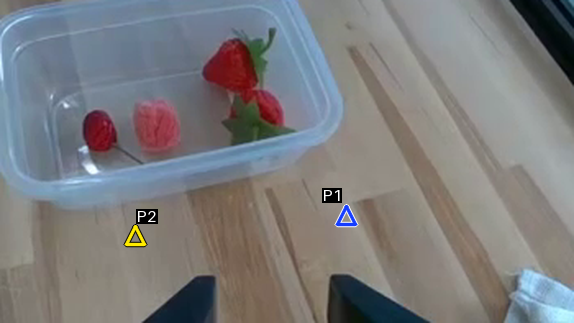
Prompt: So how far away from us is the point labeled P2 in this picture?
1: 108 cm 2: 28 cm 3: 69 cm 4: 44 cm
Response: 2

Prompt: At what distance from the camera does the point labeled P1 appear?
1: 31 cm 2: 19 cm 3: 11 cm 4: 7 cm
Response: 1

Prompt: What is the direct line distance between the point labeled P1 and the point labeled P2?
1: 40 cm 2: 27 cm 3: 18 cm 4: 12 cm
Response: 4

